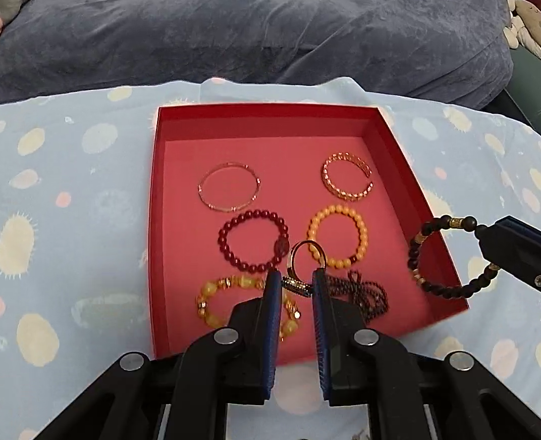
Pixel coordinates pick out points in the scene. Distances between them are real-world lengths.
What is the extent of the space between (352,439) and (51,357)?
0.249 meters

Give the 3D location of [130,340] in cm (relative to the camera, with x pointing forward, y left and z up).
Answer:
(21.3, 11.0, -9.5)

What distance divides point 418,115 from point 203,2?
590 millimetres

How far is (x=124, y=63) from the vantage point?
65.7 centimetres

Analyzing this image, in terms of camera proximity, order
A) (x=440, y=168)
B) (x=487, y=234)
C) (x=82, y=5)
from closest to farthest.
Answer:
(x=487, y=234)
(x=440, y=168)
(x=82, y=5)

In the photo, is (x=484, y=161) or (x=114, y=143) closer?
(x=114, y=143)

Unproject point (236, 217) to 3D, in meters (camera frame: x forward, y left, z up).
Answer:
(0.279, 0.031, 0.002)

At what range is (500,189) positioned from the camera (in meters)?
0.363

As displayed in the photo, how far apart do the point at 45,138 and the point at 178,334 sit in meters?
0.282

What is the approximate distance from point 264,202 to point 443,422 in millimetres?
255

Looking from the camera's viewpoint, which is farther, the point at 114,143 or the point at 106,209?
the point at 114,143

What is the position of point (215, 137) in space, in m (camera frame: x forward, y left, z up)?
(0.324, 0.060, 0.088)

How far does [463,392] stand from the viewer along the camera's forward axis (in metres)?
0.051

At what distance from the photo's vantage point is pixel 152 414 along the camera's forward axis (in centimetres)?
6.7

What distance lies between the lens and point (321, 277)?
0.376 ft

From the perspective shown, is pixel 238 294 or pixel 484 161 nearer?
pixel 238 294

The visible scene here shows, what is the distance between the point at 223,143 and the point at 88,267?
188 mm

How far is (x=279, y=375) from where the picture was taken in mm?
218

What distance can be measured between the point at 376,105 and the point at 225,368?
1.287 ft

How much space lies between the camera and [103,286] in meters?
0.231

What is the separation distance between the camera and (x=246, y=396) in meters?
0.071

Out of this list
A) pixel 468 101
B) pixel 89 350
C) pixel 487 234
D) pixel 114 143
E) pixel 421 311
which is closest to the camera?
pixel 487 234

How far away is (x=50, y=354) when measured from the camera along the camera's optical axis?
0.192 meters
